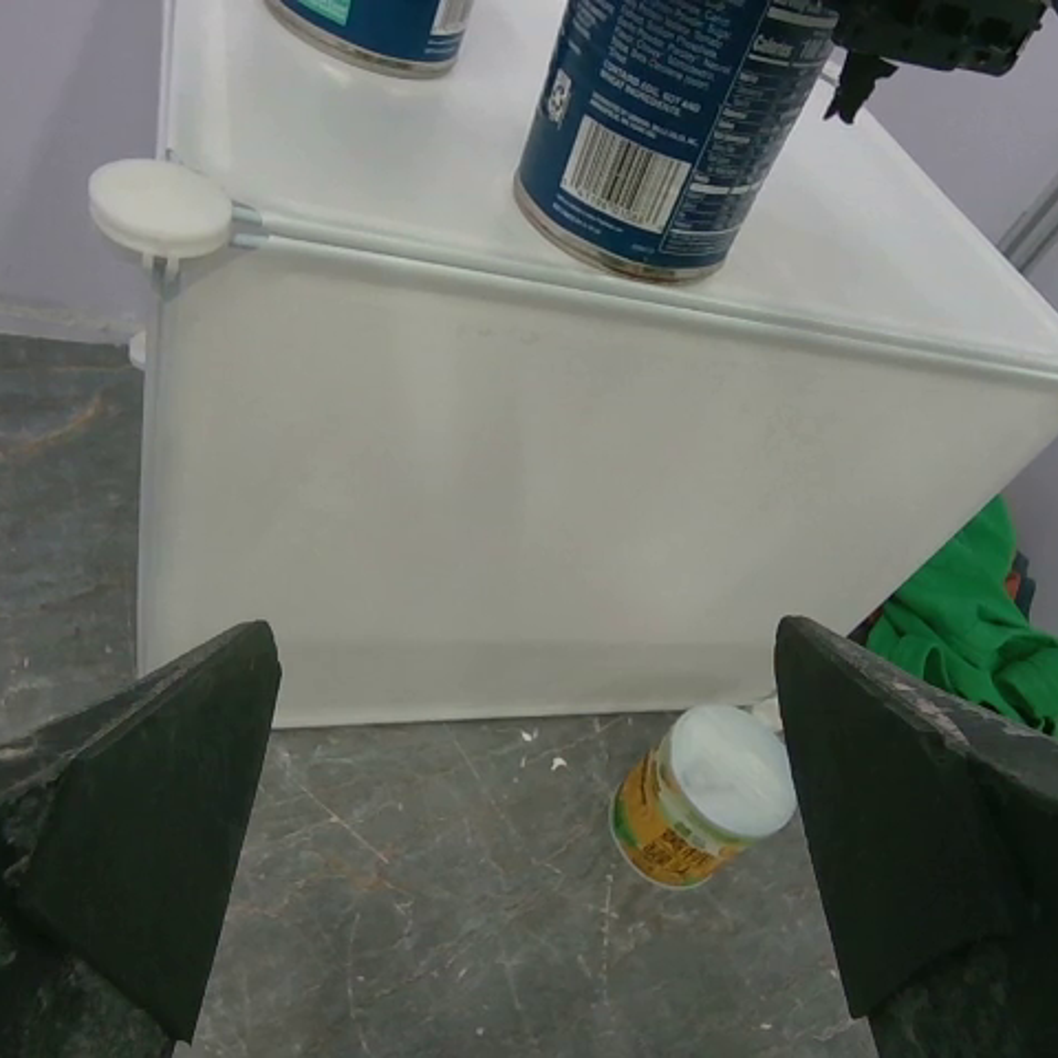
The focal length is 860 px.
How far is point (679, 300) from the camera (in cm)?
30.1
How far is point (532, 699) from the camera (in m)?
0.513
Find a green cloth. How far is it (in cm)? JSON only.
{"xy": [951, 627], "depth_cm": 65.1}
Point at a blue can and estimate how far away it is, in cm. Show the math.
Position in the image: (671, 98)
Edge pixels: (546, 84), (776, 153)
Size in pixels = sqrt((776 - 546)^2 + (153 - 84)^2) = 240 px
Physical size: about 7.4 cm
Distance from the camera = focal length * physical size / size in pixels = 860 * 7.4 / 240 = 26.5 cm
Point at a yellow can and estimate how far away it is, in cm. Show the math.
Position in the image: (710, 792)
Edge pixels: (652, 749), (747, 844)
Size in pixels = sqrt((747 - 652)^2 + (844 - 749)^2) = 134 px
Physical size: about 6.8 cm
Distance from the camera = focal length * physical size / size in pixels = 860 * 6.8 / 134 = 43.6 cm
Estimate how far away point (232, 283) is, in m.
0.250
